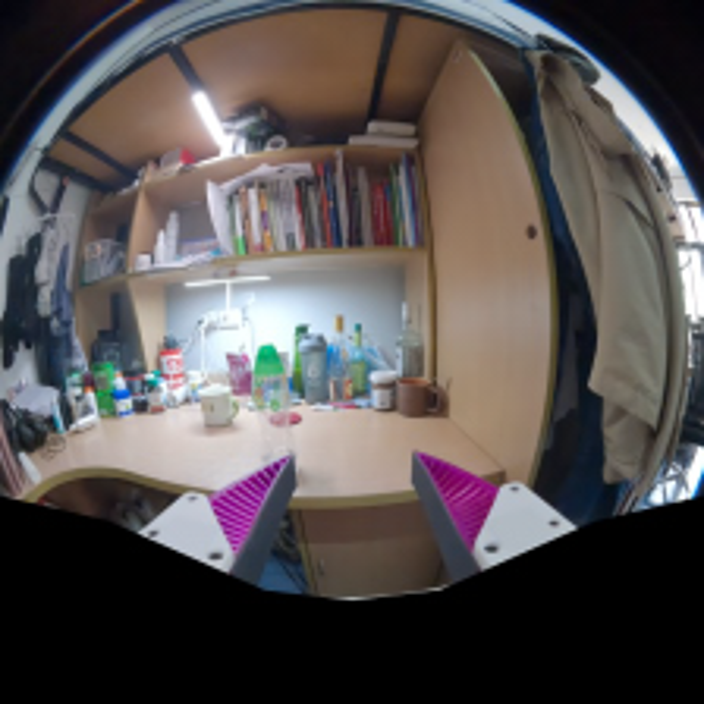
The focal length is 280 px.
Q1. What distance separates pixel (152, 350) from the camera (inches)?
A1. 33.4 inches

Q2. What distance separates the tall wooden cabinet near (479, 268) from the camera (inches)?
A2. 19.8 inches

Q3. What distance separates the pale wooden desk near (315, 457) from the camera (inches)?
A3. 20.2 inches

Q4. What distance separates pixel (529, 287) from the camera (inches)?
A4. 13.6 inches

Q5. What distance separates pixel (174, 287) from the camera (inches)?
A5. 41.4 inches

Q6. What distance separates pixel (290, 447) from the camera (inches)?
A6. 17.6 inches

